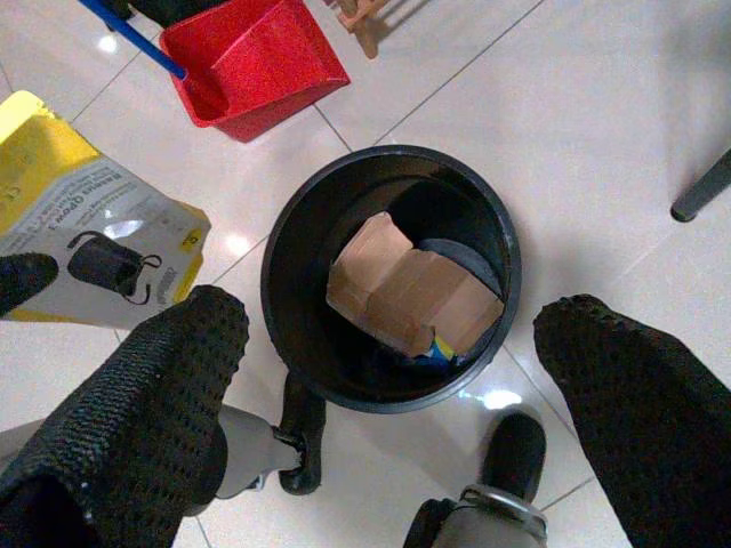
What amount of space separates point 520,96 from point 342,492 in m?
0.602

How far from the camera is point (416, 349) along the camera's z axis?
607mm

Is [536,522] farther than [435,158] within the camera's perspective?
No

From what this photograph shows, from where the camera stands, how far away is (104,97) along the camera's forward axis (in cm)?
93.7

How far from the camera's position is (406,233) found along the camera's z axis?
60.7cm

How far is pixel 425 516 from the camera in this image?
29.1cm

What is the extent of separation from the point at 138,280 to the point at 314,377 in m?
0.217

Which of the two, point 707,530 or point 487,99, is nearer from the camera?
point 707,530

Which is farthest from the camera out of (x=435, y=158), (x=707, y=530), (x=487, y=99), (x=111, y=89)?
(x=111, y=89)

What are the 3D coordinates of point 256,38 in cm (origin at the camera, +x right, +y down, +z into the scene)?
(-19.4, -40.4, 80.6)

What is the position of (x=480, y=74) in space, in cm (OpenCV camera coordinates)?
(16.4, -28.0, 66.6)

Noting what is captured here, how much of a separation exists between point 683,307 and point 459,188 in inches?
12.31

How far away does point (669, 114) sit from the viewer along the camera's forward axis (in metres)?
0.570

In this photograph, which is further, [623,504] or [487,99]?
[487,99]

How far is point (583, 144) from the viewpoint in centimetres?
60.2

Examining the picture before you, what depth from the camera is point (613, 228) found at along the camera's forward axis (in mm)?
574

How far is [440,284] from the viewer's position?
59.7cm

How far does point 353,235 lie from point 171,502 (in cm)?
50.6

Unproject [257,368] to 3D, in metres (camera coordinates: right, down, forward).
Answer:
(-0.167, 0.153, 0.708)

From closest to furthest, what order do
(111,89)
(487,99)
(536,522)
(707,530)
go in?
(707,530) < (536,522) < (487,99) < (111,89)

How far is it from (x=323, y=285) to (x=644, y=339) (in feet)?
1.634

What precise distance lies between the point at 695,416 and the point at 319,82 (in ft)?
2.388

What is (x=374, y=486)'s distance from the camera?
622 mm
